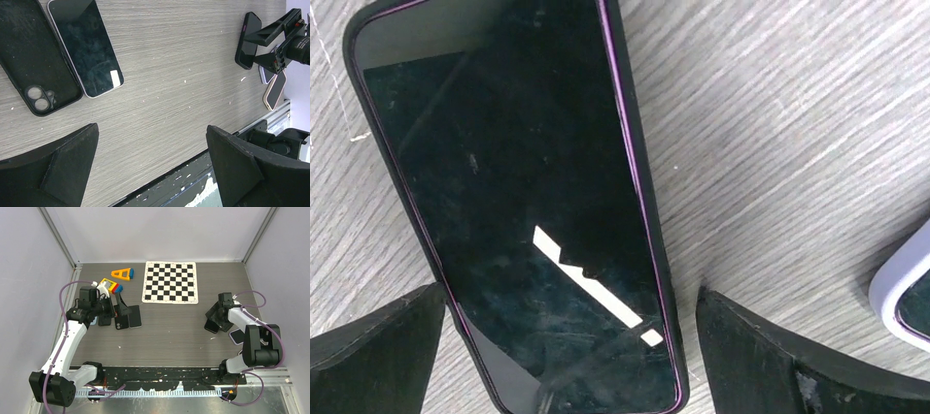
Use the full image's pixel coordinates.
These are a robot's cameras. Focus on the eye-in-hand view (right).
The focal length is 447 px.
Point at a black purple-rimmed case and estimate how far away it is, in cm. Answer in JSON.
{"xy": [660, 258], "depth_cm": 13.5}
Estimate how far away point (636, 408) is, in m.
0.165
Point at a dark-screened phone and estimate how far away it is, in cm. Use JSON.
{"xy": [518, 187], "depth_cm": 13.0}
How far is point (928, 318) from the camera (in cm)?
13.1
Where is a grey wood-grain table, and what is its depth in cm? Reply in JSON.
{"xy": [796, 113], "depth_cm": 12.2}
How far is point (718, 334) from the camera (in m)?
0.128
